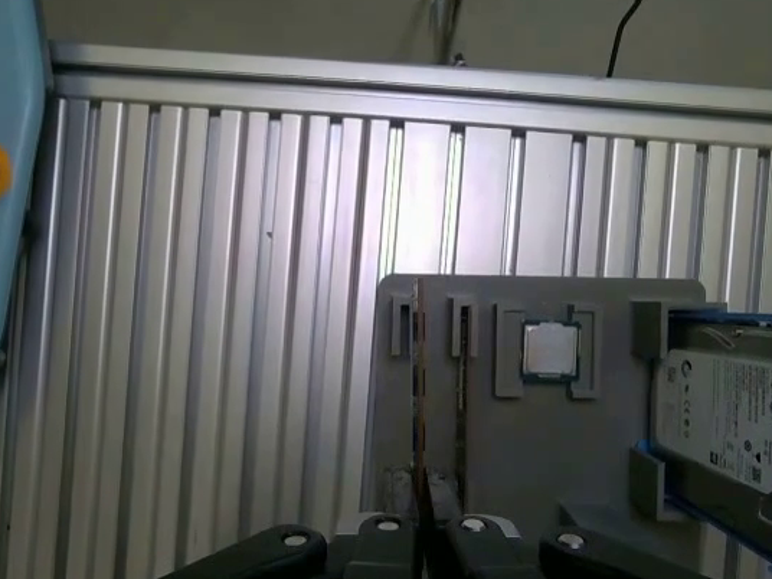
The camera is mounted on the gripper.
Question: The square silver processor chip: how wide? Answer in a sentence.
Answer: The true width of the square silver processor chip is 3.2 cm.

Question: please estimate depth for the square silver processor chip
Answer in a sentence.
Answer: From where the picture was taken, the square silver processor chip is about 34.4 cm away.

